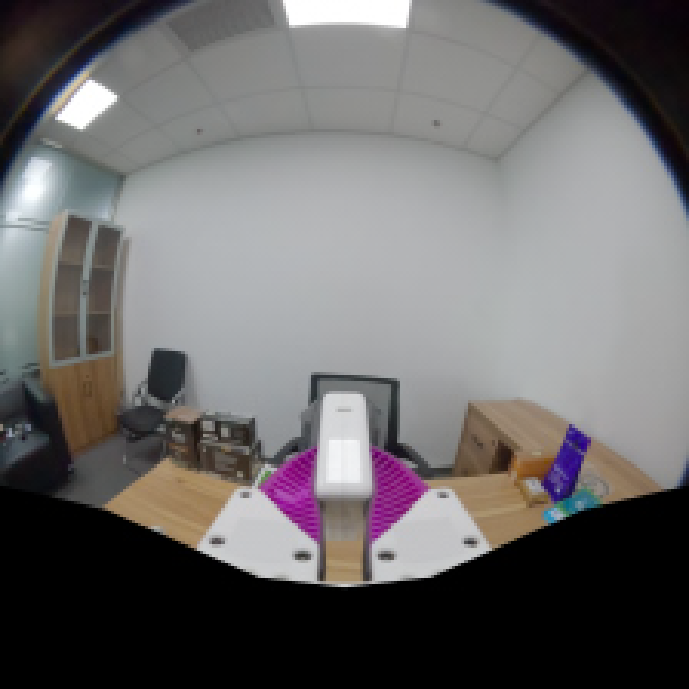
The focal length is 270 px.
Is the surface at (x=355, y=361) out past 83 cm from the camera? Yep.
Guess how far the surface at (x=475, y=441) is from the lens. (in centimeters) Close to 119.9 cm.
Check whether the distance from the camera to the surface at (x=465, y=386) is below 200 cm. Yep.
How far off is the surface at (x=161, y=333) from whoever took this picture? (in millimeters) Close to 1741 mm.
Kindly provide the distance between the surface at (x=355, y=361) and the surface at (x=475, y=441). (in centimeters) It comes to 88.4 cm.
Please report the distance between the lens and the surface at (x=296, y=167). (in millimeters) Estimated at 1600 mm.
